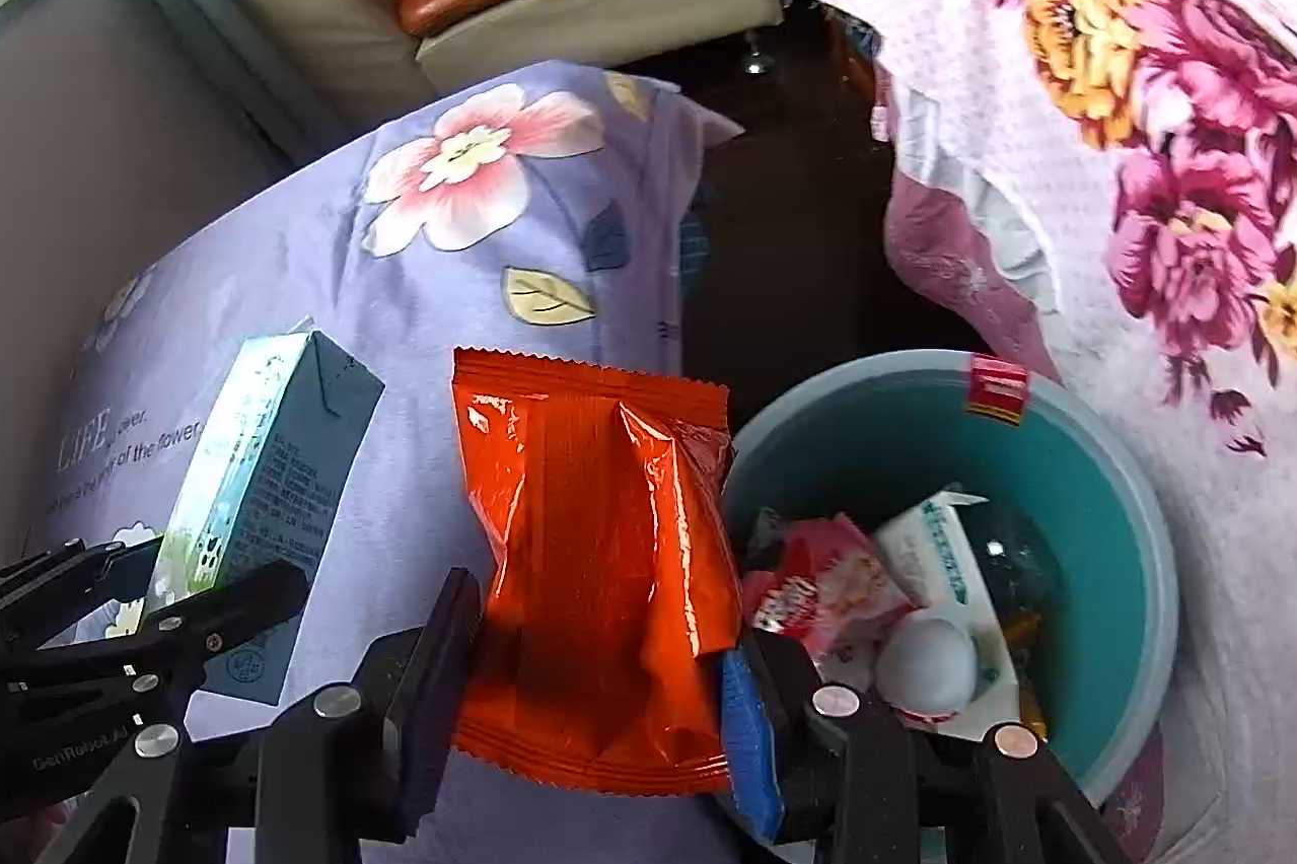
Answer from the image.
how far the teal bin seen at (870, 437) from the orange snack packet seen at (594, 469)
[centimetres]
Answer: 22.3cm
How much jaw opening does the orange snack packet seen at (594, 469) require, in centimetres?
Answer: 4.3cm
What's the camera's distance to the orange snack packet seen at (594, 469), in centimetres?
Answer: 11.7cm
